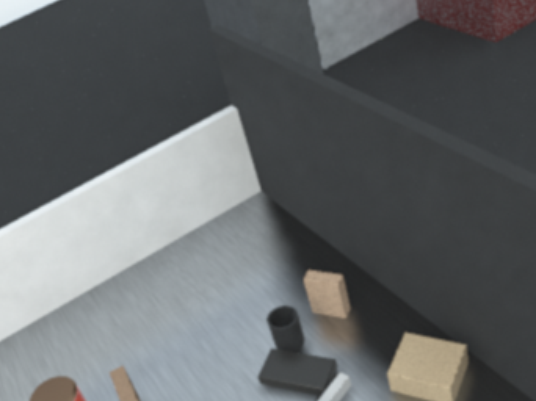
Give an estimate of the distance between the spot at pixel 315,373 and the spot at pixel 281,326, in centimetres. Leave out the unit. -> 11.4
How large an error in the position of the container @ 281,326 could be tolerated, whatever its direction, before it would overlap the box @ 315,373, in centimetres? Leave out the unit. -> 0.8
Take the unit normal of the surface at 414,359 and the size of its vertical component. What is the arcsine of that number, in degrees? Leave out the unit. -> 90
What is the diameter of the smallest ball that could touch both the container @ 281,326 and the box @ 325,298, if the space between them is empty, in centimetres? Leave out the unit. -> 4.2
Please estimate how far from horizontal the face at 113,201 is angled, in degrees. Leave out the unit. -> 90
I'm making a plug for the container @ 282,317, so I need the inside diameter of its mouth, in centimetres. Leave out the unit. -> 4.1
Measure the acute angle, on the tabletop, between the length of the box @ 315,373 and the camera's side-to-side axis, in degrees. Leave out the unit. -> 21
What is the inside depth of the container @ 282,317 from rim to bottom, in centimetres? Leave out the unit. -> 5.1
